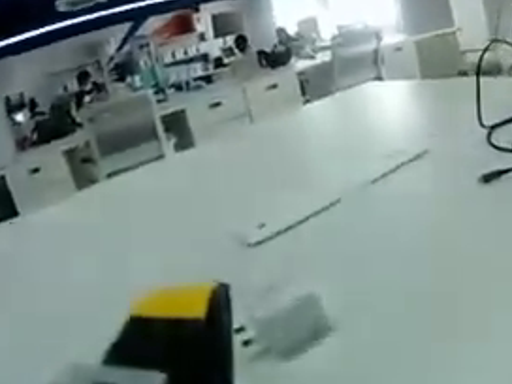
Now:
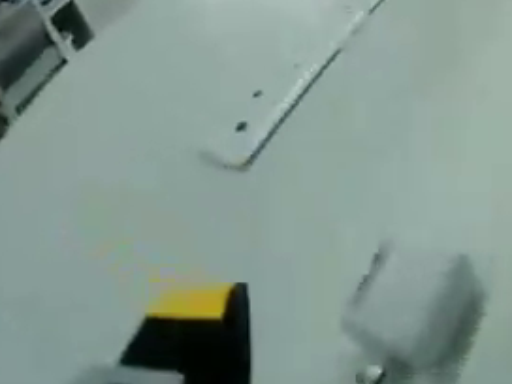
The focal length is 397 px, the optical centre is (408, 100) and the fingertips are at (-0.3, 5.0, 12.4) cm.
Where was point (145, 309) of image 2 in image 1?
[131, 309]
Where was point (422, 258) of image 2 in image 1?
[295, 286]
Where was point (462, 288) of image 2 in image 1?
[308, 311]
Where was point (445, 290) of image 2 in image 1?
[292, 307]
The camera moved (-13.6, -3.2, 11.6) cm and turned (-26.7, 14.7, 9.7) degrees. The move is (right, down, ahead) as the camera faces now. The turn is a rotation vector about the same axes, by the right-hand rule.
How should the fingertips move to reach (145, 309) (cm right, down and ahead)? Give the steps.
In image 1: (131, 309)
Lens distortion: too large to triangulate
Depth by eye ≈ 17.6 cm
Right of the camera ≈ -15.9 cm
Down from the camera ≈ 12.6 cm
From the fingertips = (right, down, depth) - fingertips = (-15.9, 12.6, 17.6) - (-0.3, 5.0, 12.4) = (-15.6, 7.6, 5.2) cm
Is that point where the fingertips would close? no
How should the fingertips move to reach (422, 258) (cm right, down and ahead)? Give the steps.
In image 1: (295, 286)
Lens distortion: large, but it mostly cancels out here
With the camera's turn undone = (295, 286) rotated by (26.7, -14.7, -9.7) degrees = (211, 121)
Parallax in x = 211 - 422 = -211 px
Pixels from centre = 211 - 408 = -197 px
Depth = (focal length * move right - pixels from centre * move ahead) / parallax = (397 * (-13.6) - (-197) * 11.6) / (-211) = (-5399.2 - (-2285.2)) / (-211) = -3114 / (-211) = 14.8 cm
Right of the camera ≈ 0.6 cm
Down from the camera ≈ 6.2 cm
From the fingertips = (right, down, depth) - fingertips = (0.6, 6.2, 14.8) - (-0.3, 5.0, 12.4) = (0.9, 1.2, 2.4) cm
Is that point where the fingertips would close? no
